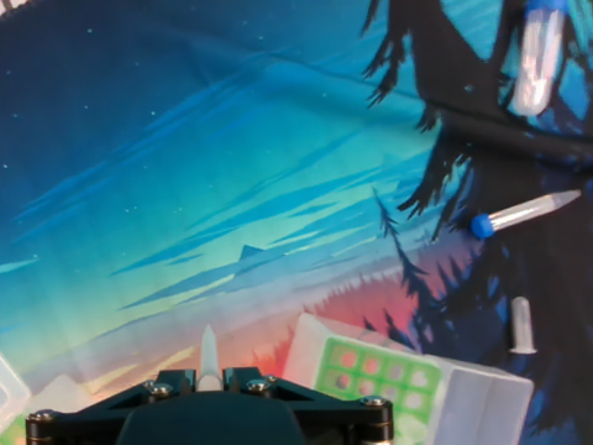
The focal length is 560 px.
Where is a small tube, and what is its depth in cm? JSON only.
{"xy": [521, 310], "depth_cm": 53.9}
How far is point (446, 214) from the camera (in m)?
0.540
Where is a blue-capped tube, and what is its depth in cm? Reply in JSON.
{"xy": [549, 17], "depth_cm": 51.5}
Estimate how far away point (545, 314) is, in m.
0.545
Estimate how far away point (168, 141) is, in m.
0.533
